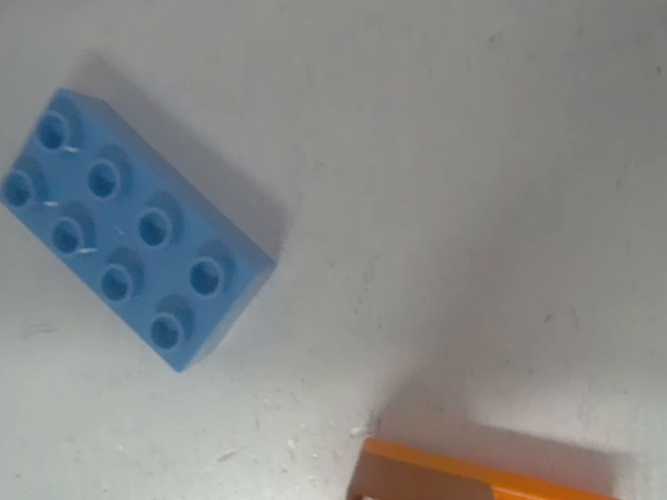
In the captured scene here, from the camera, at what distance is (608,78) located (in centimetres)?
14.1

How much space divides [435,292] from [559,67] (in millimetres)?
55

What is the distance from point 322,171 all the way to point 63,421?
102mm

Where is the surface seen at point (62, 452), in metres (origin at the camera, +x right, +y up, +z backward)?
(-0.080, -0.057, -0.166)

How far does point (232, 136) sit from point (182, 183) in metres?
0.017

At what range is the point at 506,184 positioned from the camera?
145 mm

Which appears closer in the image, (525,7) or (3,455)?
(525,7)

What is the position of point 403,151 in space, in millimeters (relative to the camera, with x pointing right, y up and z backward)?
(16, 22, -148)

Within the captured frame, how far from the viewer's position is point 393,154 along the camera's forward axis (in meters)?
0.148

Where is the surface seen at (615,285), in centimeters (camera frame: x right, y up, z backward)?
(6.5, -0.8, -14.4)

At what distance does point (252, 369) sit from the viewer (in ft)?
0.516

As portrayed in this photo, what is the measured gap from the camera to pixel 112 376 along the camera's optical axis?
0.162 meters

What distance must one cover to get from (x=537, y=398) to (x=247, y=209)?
84 millimetres

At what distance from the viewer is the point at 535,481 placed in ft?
0.486

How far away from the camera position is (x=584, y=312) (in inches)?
5.72

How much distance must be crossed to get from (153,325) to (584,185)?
0.343 ft

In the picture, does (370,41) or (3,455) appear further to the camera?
(3,455)

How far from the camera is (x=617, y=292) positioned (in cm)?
14.4

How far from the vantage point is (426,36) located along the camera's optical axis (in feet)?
0.476

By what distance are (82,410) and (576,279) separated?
136 mm
